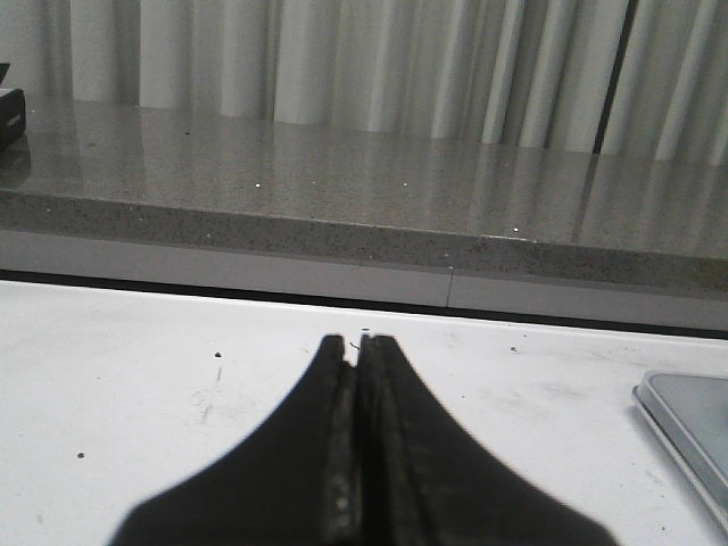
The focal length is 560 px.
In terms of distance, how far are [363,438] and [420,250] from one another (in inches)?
19.08

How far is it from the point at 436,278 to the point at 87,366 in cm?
33.9

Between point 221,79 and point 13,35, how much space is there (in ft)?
1.222

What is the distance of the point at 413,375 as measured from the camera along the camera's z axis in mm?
98

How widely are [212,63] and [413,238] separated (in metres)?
0.687

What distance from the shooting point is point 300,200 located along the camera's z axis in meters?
0.625

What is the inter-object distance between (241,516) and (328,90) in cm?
108.8

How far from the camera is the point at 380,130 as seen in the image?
1117 mm

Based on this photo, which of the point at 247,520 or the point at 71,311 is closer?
the point at 247,520

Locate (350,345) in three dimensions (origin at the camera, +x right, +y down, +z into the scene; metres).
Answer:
(-0.013, 0.092, 0.524)

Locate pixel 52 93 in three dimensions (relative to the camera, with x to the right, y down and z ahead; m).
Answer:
(-0.609, -0.300, 1.098)

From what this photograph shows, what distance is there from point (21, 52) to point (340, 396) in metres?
1.194

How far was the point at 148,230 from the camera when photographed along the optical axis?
57.2 centimetres

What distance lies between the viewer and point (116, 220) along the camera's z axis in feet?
1.861

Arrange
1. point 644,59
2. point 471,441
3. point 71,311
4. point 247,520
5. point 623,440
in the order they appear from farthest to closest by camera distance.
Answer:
point 644,59, point 71,311, point 623,440, point 471,441, point 247,520

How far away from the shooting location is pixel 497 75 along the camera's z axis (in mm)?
991

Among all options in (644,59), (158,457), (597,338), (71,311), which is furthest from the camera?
(644,59)

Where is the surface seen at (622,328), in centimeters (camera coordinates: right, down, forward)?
(28.6, 8.9, 62.2)

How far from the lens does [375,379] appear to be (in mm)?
99

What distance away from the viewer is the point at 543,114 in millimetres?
1031

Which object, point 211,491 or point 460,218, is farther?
point 460,218

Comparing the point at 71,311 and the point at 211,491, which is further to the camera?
the point at 71,311

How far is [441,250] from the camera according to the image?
57.7cm
